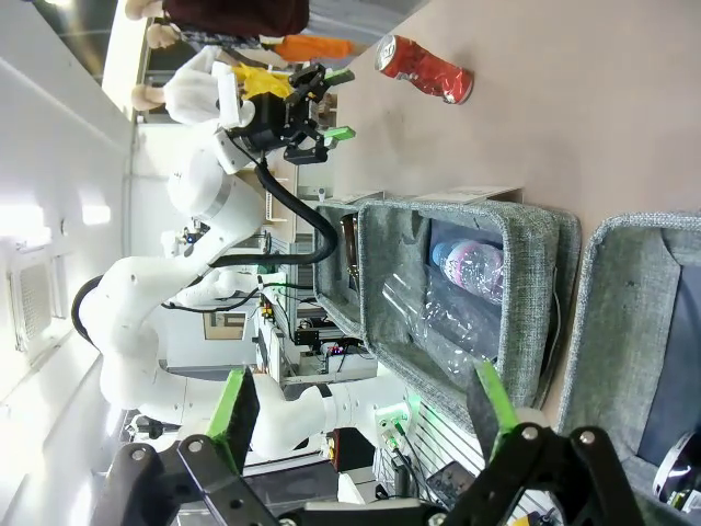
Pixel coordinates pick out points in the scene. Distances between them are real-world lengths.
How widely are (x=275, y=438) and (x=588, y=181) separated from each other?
0.781m

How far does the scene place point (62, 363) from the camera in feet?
8.513

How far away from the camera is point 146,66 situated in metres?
4.894

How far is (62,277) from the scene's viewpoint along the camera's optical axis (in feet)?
8.797

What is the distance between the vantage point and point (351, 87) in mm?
868

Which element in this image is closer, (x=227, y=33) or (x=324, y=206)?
(x=324, y=206)

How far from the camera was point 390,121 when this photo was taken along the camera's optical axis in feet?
2.238

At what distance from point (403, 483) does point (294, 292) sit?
1.449 metres

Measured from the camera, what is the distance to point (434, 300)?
0.553m

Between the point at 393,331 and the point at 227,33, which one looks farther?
the point at 227,33

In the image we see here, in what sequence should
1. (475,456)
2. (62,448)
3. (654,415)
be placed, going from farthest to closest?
1. (62,448)
2. (475,456)
3. (654,415)

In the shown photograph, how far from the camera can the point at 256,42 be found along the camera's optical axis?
68.63 inches

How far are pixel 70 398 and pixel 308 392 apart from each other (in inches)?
116.28

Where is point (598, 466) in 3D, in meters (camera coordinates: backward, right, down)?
(-0.078, 0.063, 0.050)

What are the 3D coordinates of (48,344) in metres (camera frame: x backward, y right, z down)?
(-2.386, -2.327, 0.561)

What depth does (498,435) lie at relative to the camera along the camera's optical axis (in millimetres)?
99

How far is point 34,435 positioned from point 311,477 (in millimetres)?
2678

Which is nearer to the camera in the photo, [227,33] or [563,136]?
[563,136]

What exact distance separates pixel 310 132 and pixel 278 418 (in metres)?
0.616

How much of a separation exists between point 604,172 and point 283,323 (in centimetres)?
236.3

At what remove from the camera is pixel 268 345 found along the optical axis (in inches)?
109.43

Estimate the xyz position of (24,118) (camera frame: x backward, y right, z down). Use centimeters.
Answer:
(-191.0, -225.6, -105.9)

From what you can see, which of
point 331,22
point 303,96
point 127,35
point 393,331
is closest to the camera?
point 303,96
